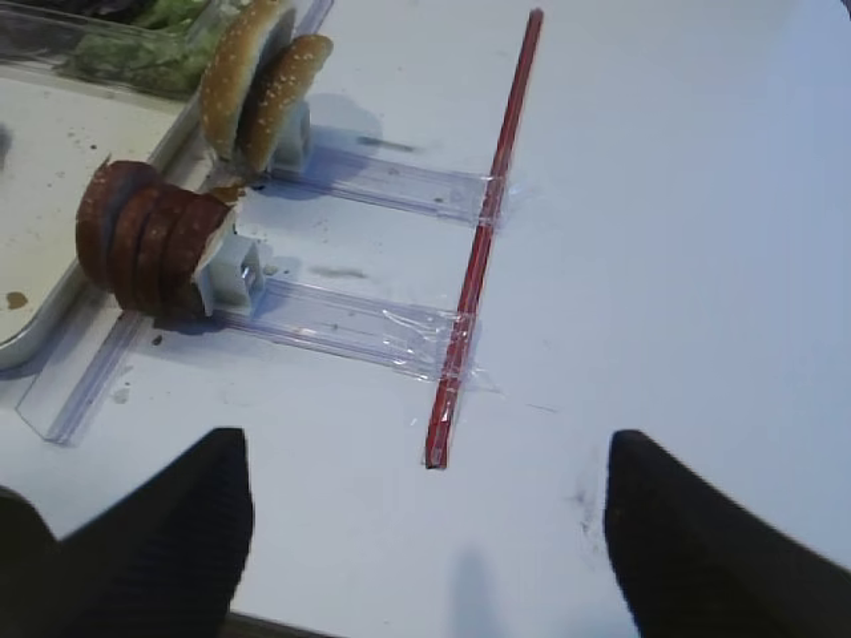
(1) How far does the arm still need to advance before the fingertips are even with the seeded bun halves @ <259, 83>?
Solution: 251 mm
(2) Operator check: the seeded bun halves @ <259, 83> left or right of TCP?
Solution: Left
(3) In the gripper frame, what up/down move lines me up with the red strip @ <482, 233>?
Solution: 31 mm down
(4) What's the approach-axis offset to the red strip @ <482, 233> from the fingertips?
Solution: 273 mm
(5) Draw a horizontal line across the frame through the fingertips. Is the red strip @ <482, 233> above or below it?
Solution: Above
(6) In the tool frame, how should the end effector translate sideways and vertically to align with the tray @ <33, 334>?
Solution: 184 mm left, then 54 mm down
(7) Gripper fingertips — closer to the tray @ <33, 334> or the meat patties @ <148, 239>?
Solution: The meat patties
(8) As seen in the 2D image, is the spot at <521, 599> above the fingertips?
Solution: No
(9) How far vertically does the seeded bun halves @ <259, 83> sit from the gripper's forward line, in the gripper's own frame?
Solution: 54 mm up
